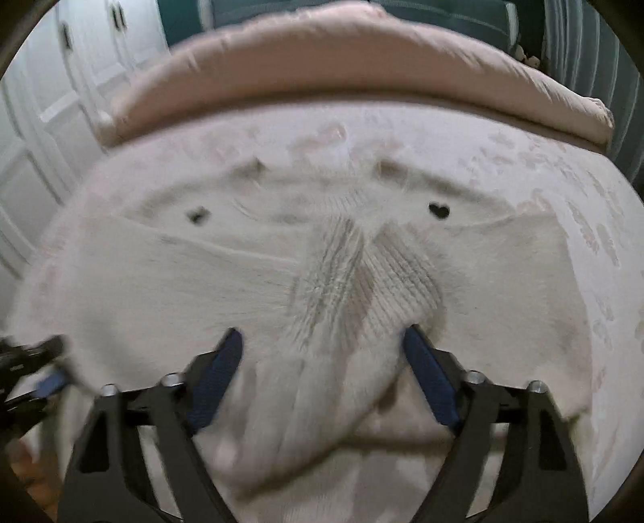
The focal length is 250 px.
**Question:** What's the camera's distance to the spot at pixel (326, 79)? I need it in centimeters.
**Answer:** 40.0 cm

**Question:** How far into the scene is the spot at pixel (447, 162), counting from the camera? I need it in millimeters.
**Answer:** 267 mm

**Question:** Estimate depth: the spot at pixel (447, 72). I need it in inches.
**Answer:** 13.4 in

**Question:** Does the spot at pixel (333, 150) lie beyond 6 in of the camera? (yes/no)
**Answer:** yes

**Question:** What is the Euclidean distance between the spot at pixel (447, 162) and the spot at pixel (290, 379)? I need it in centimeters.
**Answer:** 29.3 cm

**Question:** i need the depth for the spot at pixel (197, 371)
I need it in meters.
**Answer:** 0.079 m

